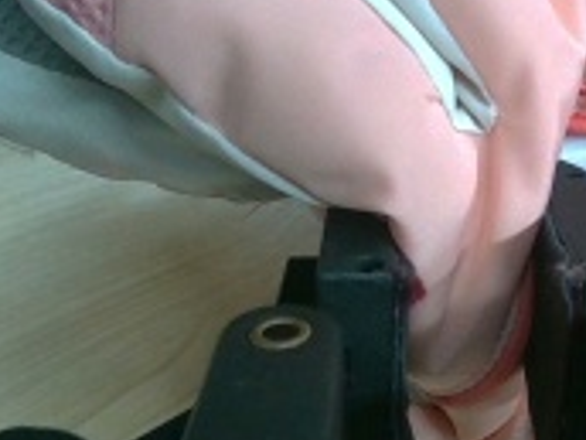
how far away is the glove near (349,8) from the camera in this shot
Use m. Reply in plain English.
The glove near (349,8) sits about 0.073 meters away.
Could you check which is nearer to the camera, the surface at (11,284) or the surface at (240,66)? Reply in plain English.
The surface at (240,66) is closer to the camera.
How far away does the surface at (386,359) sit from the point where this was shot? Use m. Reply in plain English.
Looks like 0.081 meters.
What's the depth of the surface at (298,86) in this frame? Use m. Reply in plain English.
Roughly 0.074 meters from the viewpoint.
